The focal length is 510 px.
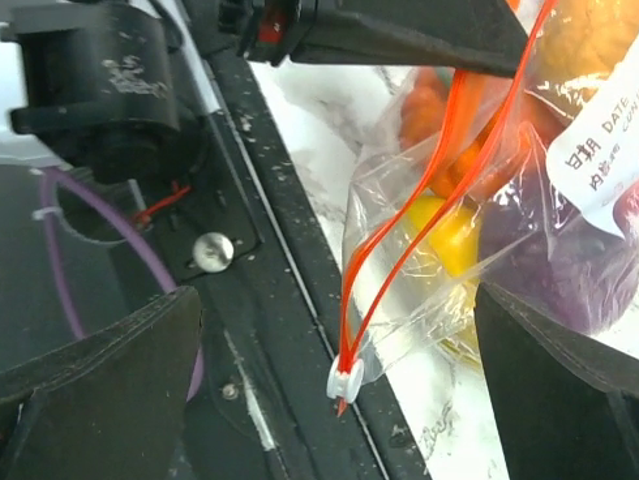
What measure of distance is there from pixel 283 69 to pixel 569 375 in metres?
0.350

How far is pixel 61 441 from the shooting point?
8.3cm

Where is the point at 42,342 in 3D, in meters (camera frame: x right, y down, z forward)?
(-0.210, 0.078, 0.404)

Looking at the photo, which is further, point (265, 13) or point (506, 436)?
point (265, 13)

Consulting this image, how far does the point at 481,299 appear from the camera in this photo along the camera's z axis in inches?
5.42

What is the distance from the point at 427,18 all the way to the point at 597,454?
129mm

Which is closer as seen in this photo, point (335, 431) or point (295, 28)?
point (295, 28)

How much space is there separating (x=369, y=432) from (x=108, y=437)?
0.949 feet

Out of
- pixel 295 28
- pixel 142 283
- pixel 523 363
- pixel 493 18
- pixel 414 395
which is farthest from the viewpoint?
pixel 142 283

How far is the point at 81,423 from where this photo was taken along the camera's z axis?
0.088 m

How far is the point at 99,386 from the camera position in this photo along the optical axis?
0.094 metres

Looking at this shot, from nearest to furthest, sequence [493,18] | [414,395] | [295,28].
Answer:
1. [295,28]
2. [493,18]
3. [414,395]

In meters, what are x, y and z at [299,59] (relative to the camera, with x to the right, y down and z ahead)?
(-0.007, -0.060, 0.170)

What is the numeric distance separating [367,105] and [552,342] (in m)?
0.305

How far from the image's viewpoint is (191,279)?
0.387 metres

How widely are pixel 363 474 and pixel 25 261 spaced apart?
302 mm

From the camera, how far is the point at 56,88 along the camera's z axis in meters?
0.259

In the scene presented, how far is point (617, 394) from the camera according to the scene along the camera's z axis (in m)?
0.068

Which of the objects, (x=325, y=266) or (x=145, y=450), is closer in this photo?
(x=145, y=450)

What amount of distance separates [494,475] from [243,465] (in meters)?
0.174

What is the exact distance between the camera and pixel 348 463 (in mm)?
358

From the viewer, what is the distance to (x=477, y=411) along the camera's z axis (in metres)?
0.343

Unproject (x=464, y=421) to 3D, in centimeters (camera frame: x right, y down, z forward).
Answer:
(9.9, 12.4, 34.4)
